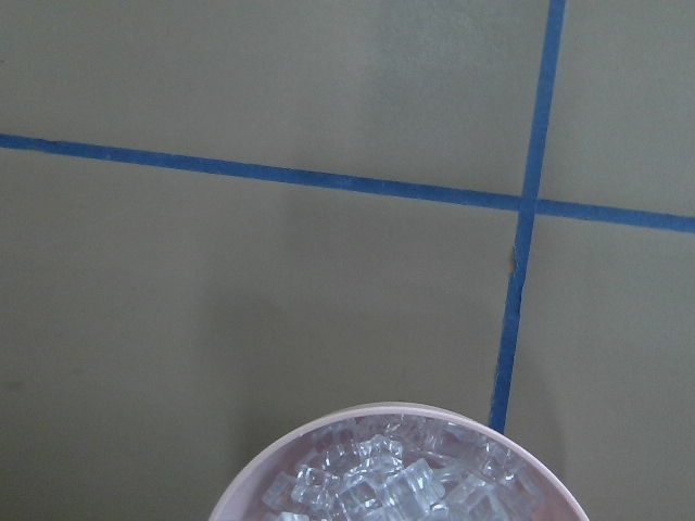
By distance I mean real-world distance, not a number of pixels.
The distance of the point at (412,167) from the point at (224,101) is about 138 mm.
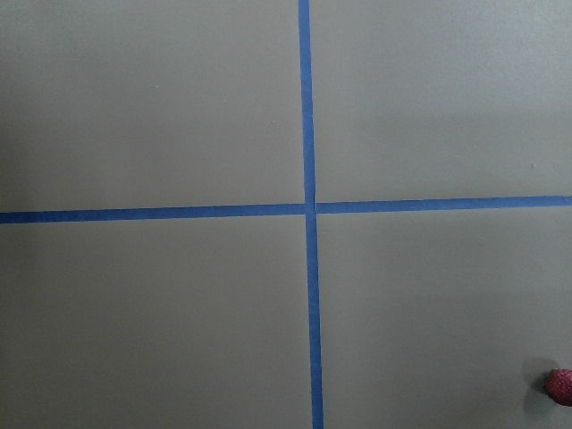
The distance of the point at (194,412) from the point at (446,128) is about 342 mm.
